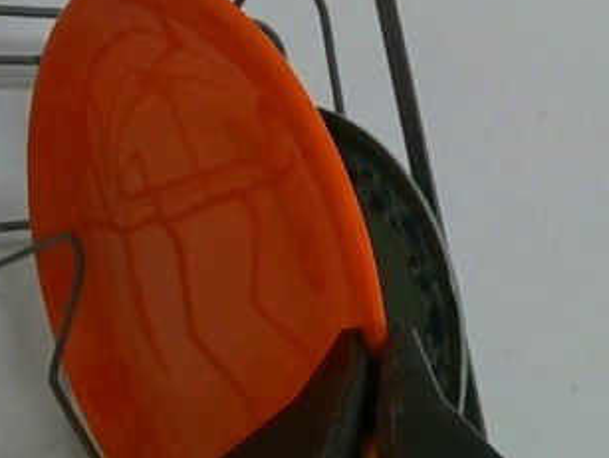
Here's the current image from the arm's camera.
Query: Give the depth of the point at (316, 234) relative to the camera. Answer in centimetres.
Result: The range from the camera to the point at (316, 234) is 15.8 centimetres.
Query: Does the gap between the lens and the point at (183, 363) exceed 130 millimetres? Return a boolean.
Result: true
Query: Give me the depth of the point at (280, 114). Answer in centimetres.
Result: Relative to the camera, the point at (280, 114) sits at a depth of 15.4 centimetres.
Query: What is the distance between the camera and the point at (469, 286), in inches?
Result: The depth of the point at (469, 286) is 15.4 inches.
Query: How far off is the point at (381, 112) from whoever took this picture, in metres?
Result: From the viewpoint of this photo, the point at (381, 112) is 0.391 metres away.
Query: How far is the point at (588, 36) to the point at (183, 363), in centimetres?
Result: The vector from the point at (588, 36) to the point at (183, 363) has a length of 36.6 centimetres.
